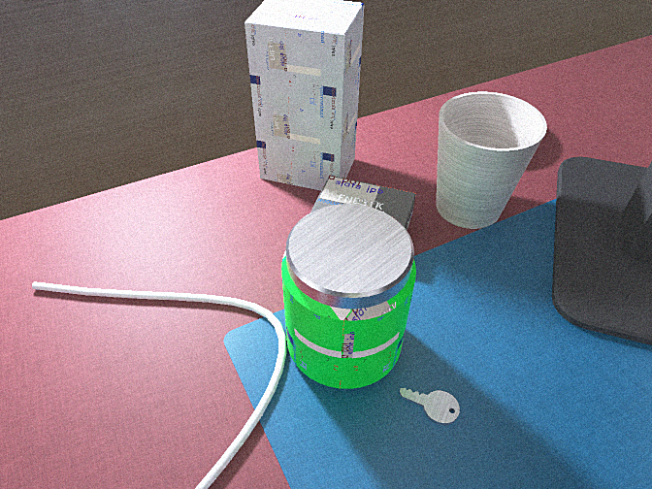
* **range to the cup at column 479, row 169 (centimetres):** 45.2
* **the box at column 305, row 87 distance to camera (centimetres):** 46.8
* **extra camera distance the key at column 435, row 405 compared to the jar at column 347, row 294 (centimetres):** 6.7
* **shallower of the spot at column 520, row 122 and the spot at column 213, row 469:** spot at column 213, row 469
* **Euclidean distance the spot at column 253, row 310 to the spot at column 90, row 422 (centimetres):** 14.6
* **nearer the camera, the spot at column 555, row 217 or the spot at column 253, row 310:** spot at column 253, row 310
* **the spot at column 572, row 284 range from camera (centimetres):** 45.4
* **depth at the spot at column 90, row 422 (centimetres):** 37.5
